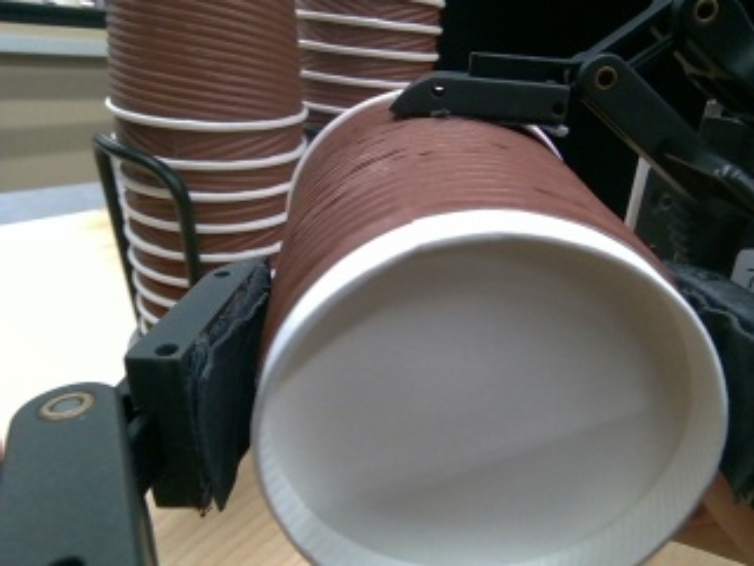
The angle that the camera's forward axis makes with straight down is 64°.
